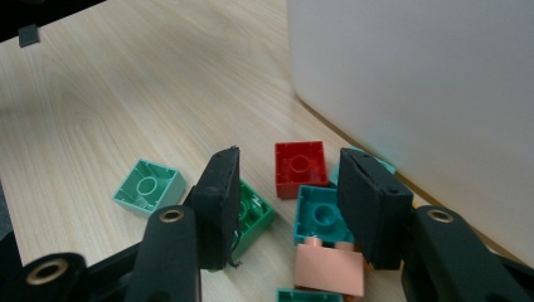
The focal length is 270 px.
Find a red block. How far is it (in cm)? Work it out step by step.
Position in the image: (301, 166)
Edges: (277, 170), (326, 168)
Size in the image = √((326 − 277)² + (170 − 168)²) = 49 px
Physical size ≈ 3.1 cm
Distance from the camera = focal length × physical size / size in the image = 270 × 3.1 / 49 = 17.1 cm
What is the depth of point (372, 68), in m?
0.139
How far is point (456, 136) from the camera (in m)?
0.123
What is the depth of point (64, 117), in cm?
24.6
